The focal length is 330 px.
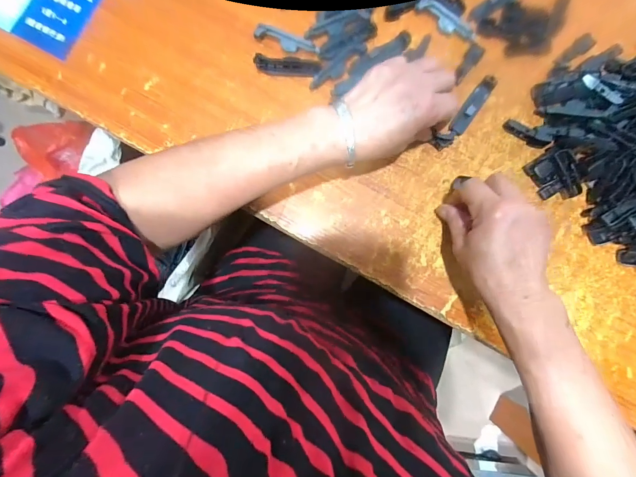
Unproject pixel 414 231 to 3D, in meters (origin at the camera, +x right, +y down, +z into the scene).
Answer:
(0.107, -0.007, 0.366)

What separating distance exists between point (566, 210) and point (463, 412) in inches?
31.61

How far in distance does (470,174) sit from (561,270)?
5.74 inches

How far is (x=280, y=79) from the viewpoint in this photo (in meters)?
0.376

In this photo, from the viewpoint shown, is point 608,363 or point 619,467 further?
point 608,363

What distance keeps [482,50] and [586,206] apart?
21.2cm

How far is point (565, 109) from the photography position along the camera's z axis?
36.6cm

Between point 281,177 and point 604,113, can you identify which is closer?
point 281,177

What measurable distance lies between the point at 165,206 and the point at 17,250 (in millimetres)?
101

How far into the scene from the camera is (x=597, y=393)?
9.89 inches

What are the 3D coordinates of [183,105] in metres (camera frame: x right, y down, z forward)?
(-0.153, -0.152, 0.374)

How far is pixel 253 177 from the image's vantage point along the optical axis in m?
0.281

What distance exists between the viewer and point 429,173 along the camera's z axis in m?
0.373

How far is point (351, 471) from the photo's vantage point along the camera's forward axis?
0.184 meters

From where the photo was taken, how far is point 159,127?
0.372 m

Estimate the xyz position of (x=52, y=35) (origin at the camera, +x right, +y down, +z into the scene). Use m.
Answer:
(-0.306, -0.234, 0.380)

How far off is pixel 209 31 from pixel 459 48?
291mm

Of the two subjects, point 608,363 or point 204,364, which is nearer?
point 204,364

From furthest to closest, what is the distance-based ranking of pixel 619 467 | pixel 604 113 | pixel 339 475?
pixel 604 113 > pixel 619 467 > pixel 339 475

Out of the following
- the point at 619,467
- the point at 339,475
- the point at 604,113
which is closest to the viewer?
the point at 339,475

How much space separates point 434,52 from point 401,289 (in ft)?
0.892

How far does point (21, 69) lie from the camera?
0.375 metres

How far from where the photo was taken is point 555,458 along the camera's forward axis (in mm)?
253
